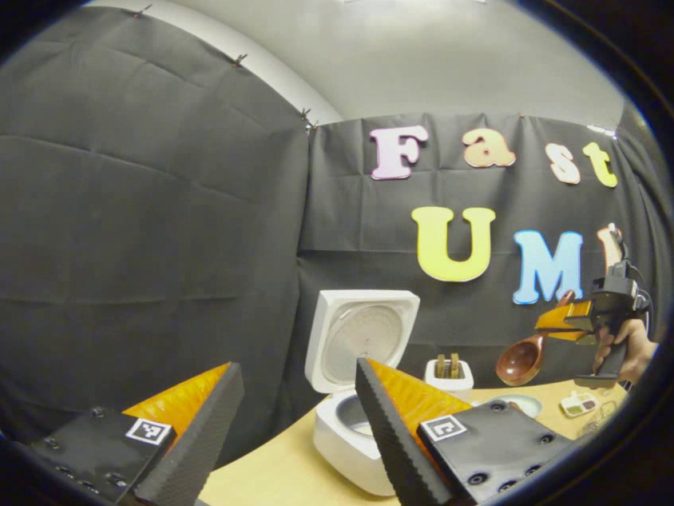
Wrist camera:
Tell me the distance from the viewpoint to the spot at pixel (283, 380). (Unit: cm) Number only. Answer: 109
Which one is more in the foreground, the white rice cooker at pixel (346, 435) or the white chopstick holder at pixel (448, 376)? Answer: white rice cooker
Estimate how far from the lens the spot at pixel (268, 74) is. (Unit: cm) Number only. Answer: 183
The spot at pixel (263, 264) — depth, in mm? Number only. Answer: 1033
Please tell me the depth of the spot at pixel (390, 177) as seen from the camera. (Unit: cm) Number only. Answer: 115
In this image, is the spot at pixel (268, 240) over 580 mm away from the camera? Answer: Yes.
